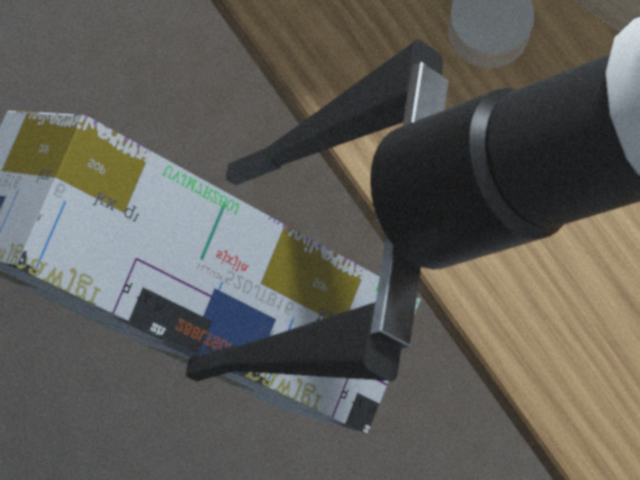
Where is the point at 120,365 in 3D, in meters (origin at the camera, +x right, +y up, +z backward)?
(-0.187, -0.118, -1.660)

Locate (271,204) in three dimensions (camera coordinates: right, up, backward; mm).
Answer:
(-47, 34, -1705)

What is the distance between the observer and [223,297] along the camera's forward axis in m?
0.755

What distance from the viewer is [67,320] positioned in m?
1.672

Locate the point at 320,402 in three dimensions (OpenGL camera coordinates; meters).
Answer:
(0.000, -0.073, -0.789)

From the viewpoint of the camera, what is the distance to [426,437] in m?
1.642

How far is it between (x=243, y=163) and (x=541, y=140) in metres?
0.209

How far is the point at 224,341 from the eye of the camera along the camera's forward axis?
2.483ft

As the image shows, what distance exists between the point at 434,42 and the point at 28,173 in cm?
29.3

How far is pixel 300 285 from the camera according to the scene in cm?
77.7

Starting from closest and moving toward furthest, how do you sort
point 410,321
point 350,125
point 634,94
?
1. point 634,94
2. point 410,321
3. point 350,125

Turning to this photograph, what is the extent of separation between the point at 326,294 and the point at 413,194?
0.479 feet

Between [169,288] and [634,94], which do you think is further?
[169,288]

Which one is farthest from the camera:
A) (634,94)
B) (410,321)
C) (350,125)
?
(350,125)

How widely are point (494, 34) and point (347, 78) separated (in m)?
0.081

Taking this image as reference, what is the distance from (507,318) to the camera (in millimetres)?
899

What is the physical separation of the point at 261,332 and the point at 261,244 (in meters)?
0.038

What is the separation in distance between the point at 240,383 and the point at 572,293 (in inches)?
7.60

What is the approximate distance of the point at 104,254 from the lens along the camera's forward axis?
0.719 meters

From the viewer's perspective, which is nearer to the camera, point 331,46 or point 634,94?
point 634,94

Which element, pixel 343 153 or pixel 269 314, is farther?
pixel 343 153

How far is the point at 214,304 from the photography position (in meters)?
0.752

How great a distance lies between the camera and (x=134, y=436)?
5.384 feet
